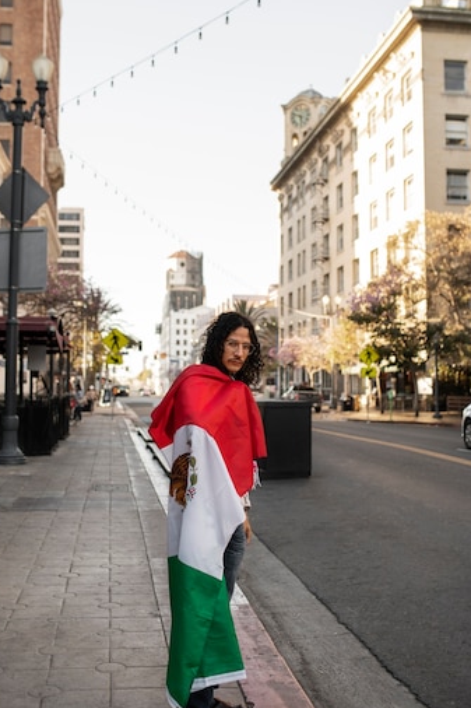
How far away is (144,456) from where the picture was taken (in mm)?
16868

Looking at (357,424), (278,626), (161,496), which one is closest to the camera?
(278,626)

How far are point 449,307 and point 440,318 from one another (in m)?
2.58

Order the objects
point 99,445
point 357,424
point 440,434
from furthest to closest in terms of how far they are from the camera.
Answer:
point 357,424
point 440,434
point 99,445

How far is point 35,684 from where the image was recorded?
13.2 ft

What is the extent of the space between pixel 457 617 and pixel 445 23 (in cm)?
4638

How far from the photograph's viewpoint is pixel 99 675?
4.18 m

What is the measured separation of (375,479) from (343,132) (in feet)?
164

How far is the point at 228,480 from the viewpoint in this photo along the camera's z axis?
360 centimetres

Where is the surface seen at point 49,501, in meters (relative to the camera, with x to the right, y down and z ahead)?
(-2.23, 1.76, 10.17)

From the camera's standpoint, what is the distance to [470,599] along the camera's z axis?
600 centimetres

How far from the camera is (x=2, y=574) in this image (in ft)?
20.6

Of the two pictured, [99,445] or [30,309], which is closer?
[99,445]

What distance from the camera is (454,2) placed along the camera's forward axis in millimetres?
47172

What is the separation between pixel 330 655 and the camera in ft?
16.0

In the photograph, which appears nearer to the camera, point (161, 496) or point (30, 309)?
point (161, 496)

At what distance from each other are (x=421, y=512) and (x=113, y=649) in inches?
235

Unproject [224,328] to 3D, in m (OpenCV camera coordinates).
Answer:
(-0.05, -0.12, 3.89)

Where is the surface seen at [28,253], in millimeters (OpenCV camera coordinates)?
(-3780, -1826, 15399)

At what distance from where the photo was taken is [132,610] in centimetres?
536

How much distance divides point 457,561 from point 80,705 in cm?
432

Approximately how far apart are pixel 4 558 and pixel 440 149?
4268 cm

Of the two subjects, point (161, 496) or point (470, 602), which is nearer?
point (470, 602)
